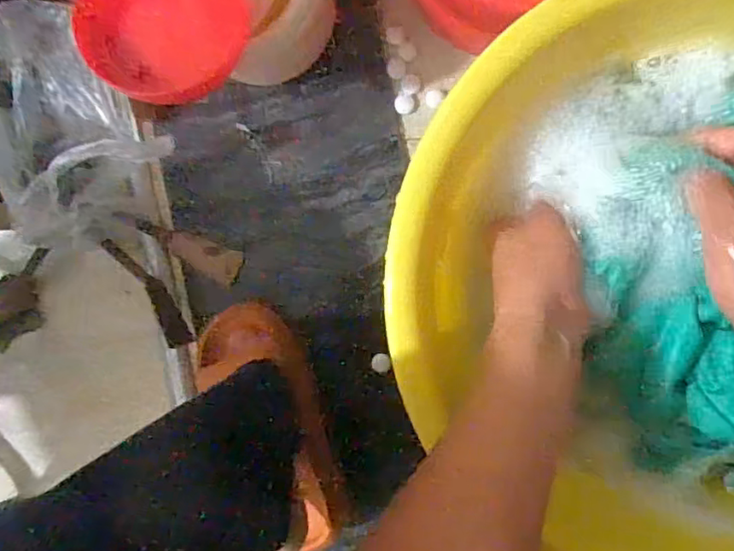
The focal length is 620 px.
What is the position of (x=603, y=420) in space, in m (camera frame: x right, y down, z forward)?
(0.149, 0.091, 0.390)

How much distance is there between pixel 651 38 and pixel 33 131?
52.9 centimetres

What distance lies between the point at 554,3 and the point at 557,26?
11mm

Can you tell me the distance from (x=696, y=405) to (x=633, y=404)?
0.036 meters

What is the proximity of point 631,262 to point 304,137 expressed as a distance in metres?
0.397

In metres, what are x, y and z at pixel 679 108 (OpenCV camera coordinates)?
(0.191, -0.102, 0.373)

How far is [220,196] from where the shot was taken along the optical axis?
26.45 inches

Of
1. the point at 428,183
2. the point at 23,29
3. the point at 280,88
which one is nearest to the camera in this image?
the point at 428,183

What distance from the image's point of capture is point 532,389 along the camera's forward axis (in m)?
0.310

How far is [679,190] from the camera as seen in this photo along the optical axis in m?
0.335

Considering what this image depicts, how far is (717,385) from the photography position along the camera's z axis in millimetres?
374

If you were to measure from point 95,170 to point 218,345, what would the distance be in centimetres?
21.7

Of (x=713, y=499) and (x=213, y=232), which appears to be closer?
(x=713, y=499)

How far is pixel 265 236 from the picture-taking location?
66.9 cm

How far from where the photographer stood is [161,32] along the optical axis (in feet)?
1.519

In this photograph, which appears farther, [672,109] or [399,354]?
[672,109]

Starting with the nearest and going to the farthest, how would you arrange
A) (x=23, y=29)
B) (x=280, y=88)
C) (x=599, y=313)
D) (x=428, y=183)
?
1. (x=428, y=183)
2. (x=599, y=313)
3. (x=23, y=29)
4. (x=280, y=88)

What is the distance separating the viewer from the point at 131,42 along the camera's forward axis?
0.453 meters

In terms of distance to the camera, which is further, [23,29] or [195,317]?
[195,317]

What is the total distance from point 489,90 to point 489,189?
0.088m

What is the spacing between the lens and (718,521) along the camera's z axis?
37.3 cm

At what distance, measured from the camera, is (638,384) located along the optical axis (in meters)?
0.384

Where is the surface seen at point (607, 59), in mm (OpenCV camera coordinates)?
(146, -132, 373)
